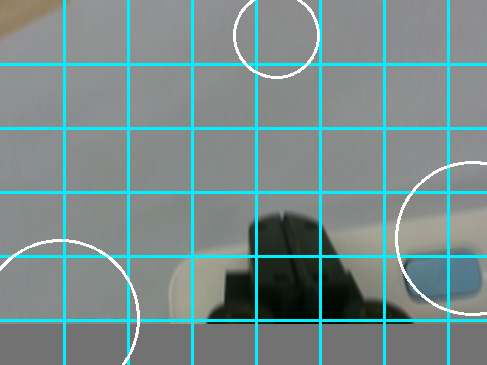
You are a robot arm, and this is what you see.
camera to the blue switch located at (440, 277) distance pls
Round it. 4 inches
